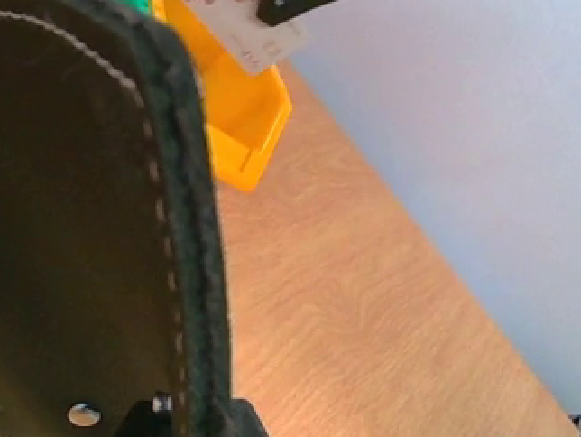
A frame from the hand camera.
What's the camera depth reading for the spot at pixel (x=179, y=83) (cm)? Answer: Approximately 6.6 centimetres.
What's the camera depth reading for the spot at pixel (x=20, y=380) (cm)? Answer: Approximately 12.2 centimetres.
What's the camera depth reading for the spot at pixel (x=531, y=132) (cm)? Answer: Approximately 72.6 centimetres.
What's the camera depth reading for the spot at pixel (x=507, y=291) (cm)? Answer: Approximately 75.7 centimetres.
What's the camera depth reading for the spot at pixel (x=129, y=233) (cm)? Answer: Approximately 8.6 centimetres.
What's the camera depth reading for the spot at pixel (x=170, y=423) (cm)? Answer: Approximately 8.4 centimetres.
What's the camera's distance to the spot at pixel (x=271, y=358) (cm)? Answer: The spot at pixel (x=271, y=358) sits about 43.4 centimetres away.
